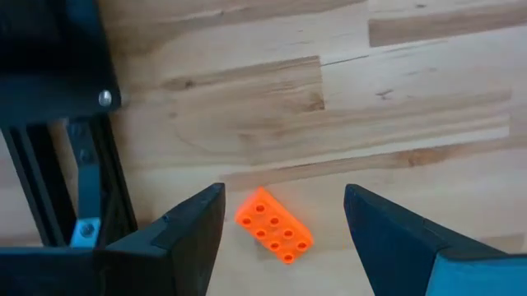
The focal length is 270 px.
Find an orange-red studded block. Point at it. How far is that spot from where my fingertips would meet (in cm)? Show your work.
Where the fingertips would meet: at (290, 196), depth ≈ 11.0 cm
Orange-red studded block: at (262, 217), depth ≈ 22.3 cm
Ahead = object depth − fingertip depth = 22.3 − 11.0 = 11.3 cm
Right of the fingertips ≈ -1.3 cm
Down from the fingertips ≈ 3.7 cm
Straight-line distance = √(ahead² + right² + down²) = √(11.3² + (-1.3)² + 3.7²) = 12.0 cm
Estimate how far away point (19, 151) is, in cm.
20.7
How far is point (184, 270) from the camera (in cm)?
6.4
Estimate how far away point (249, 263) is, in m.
0.257
